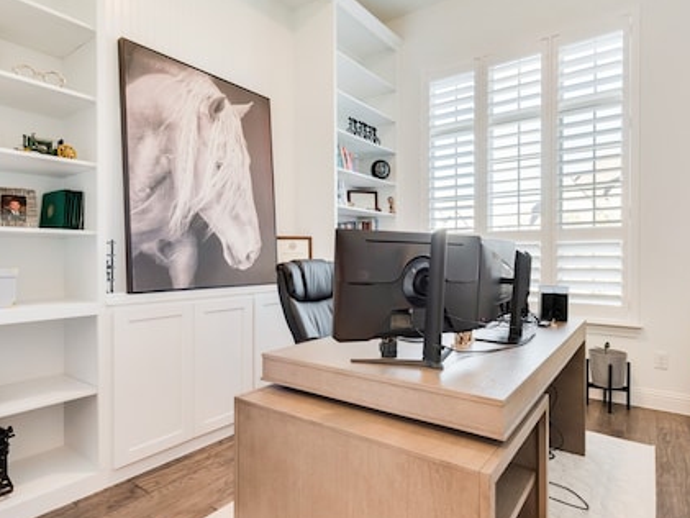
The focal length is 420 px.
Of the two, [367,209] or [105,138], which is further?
[367,209]

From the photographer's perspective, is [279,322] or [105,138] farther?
[279,322]

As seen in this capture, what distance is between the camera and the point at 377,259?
1.33 metres

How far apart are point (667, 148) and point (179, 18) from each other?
131 inches

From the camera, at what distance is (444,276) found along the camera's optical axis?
1300 mm

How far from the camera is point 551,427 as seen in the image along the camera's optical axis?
2.35 metres

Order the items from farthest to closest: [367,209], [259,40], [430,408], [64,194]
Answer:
[367,209] > [259,40] > [64,194] > [430,408]

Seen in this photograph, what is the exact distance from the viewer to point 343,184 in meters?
3.74

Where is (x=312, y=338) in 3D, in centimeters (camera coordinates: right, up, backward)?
(-14, -37, -194)

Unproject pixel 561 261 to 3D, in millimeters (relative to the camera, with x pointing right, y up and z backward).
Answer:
(1694, -19, -3196)

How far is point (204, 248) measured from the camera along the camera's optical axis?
103 inches

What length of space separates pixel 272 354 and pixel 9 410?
124cm

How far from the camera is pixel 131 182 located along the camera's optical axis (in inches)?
91.1

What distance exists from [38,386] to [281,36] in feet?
9.36

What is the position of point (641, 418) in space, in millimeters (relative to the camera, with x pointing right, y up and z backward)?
(2000, -1074, -2722)

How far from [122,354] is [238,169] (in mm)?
1356

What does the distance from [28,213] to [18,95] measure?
0.54 meters

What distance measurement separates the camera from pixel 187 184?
256cm

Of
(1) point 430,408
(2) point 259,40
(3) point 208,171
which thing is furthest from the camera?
(2) point 259,40

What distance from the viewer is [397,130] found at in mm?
4119

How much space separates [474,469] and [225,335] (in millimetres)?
1980

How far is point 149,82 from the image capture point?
7.92 feet

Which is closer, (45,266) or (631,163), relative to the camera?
(45,266)
